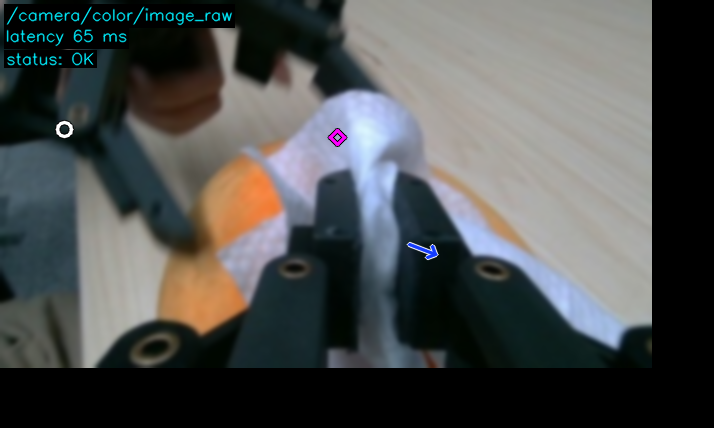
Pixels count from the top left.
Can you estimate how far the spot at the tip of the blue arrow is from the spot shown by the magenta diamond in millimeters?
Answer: 63 millimetres.
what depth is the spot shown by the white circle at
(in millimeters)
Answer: 109 millimetres.
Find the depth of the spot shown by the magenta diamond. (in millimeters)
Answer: 126 millimetres.
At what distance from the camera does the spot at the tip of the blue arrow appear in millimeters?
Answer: 72 millimetres.
